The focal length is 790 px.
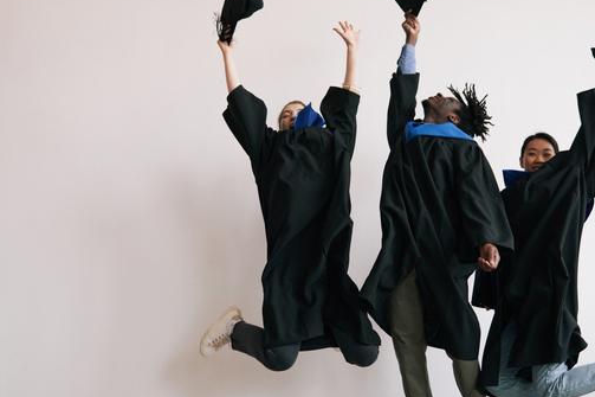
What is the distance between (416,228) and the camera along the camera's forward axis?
2.70m

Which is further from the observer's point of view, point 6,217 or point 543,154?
point 6,217

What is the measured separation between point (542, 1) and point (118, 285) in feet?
7.64

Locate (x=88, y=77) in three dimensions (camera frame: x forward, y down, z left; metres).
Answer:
(3.65, -0.55, 0.95)

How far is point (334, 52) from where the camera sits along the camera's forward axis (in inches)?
141

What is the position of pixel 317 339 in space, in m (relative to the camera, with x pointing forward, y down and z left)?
(2.82, 0.51, -0.07)

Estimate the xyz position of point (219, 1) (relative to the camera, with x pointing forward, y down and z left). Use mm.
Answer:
(3661, -901, 357)

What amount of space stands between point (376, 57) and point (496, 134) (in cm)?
64

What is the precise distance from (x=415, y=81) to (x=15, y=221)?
1892mm

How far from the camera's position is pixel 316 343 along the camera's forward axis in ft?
9.27

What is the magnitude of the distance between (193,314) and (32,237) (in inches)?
31.7

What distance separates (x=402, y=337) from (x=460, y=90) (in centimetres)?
132

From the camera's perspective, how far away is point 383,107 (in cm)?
352

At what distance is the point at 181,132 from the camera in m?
3.55

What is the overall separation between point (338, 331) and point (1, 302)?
5.28ft

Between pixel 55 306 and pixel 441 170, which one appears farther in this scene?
pixel 55 306

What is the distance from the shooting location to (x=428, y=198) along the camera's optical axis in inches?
108

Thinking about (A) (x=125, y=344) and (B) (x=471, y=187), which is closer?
(B) (x=471, y=187)

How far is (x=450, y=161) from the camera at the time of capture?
8.99 ft

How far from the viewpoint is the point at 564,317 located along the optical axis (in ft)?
8.35

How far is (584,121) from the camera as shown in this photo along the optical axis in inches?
105
